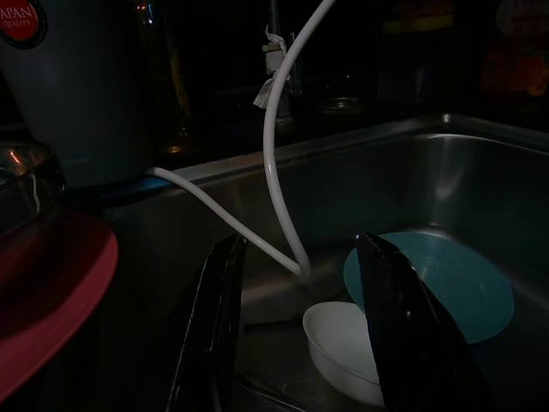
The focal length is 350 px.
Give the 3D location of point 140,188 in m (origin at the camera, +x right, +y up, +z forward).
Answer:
(-0.154, 0.019, 0.399)

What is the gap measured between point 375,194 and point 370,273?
0.434 metres

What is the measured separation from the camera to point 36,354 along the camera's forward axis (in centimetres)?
16.4

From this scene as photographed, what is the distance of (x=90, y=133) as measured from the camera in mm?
330

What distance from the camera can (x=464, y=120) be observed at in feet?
1.671

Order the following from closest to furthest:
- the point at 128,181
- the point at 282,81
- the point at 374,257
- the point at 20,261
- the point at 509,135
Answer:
the point at 374,257 → the point at 20,261 → the point at 282,81 → the point at 128,181 → the point at 509,135

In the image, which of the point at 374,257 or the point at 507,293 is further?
the point at 507,293

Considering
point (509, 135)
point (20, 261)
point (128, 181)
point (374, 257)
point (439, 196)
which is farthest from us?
point (439, 196)

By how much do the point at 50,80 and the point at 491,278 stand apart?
0.547m

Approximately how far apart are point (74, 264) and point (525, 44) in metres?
0.581

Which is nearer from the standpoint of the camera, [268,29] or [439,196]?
[268,29]

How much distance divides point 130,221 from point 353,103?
354 mm

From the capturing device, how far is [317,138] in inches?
18.48

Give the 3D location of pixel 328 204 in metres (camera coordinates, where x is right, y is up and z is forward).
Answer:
(0.072, 0.001, 0.486)

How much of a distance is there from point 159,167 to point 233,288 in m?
0.338

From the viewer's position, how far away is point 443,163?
50.4cm

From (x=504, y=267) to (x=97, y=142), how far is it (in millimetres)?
520

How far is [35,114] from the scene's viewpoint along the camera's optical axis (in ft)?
1.051

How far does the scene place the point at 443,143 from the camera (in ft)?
1.633

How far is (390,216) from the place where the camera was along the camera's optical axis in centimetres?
53.6

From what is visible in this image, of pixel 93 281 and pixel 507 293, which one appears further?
pixel 507 293

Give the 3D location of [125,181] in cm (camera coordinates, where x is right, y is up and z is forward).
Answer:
(-16.5, 2.6, 38.7)

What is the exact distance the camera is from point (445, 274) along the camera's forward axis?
48.8 centimetres
